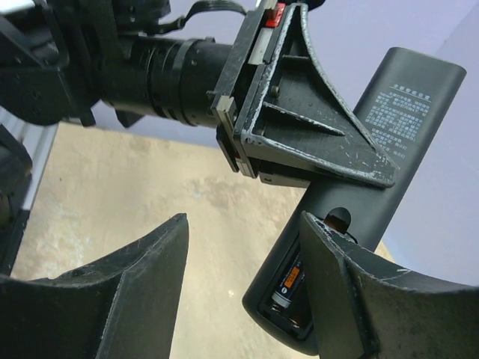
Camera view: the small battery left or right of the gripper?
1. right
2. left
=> 1
